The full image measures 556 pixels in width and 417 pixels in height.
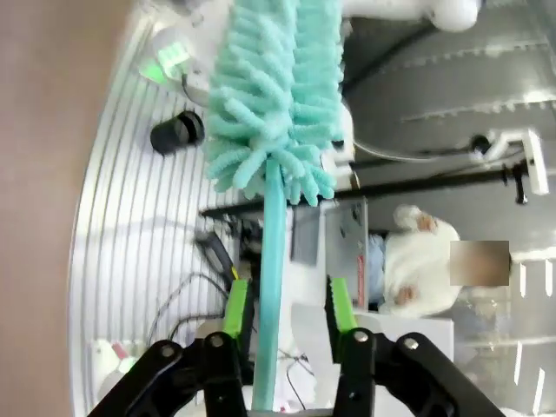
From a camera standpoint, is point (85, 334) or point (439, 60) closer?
point (85, 334)

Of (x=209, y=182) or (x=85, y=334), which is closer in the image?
(x=85, y=334)

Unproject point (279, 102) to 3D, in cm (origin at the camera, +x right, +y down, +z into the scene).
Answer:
(0.0, -5.9, 16.0)

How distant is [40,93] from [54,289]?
0.284 metres

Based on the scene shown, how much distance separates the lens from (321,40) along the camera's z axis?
0.175 m

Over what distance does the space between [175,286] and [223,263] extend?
0.468ft

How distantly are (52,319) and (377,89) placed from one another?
3.061 meters

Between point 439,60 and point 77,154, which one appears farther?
point 439,60

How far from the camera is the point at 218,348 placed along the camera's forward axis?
0.327 feet

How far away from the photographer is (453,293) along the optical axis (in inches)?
58.17

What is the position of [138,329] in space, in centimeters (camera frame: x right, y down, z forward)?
(-30.1, 25.0, 59.8)

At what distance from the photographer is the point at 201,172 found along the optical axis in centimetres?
80.6

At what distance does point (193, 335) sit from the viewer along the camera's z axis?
0.708m

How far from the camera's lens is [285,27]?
169mm

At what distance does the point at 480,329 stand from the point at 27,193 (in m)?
2.739

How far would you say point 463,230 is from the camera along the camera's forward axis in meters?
2.268

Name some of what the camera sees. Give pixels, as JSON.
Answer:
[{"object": "handle", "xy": [270, 261]}]

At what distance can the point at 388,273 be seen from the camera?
165.7 centimetres
